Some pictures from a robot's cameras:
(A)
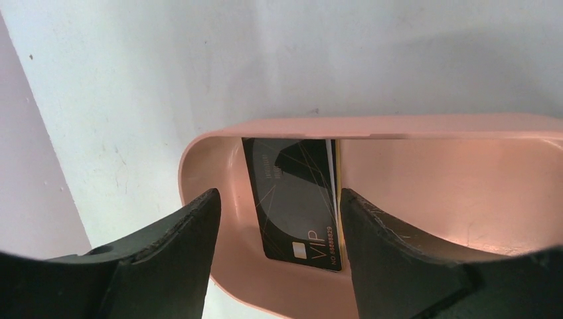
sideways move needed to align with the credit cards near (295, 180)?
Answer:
9 millimeters to the right
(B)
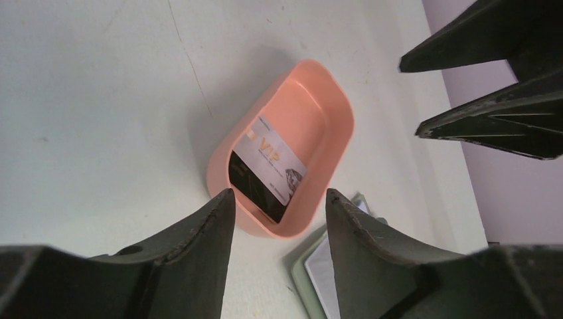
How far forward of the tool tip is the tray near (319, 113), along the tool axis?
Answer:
187 millimeters
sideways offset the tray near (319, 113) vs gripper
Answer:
47 millimeters to the right
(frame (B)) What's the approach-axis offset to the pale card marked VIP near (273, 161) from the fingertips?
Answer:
102 millimeters
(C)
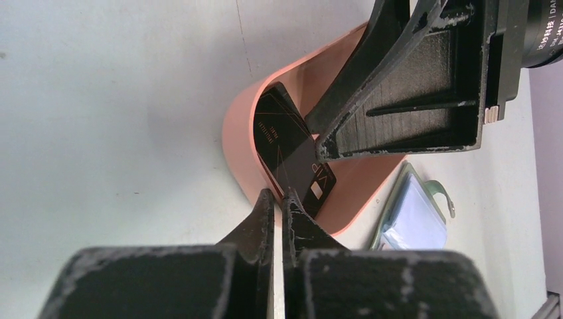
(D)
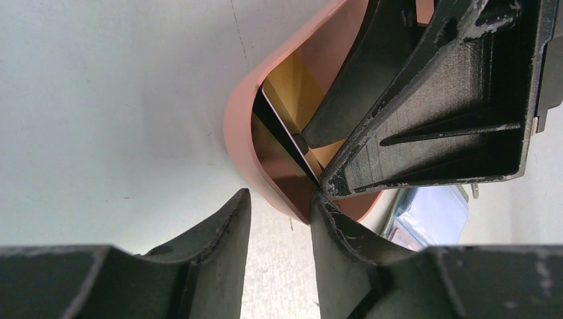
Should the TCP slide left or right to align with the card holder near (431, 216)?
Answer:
right
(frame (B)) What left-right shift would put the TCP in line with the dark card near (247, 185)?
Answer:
31 millimeters to the left
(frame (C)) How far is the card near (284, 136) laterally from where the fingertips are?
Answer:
3 millimeters to the right
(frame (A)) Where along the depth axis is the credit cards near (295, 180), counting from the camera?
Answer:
163 millimeters
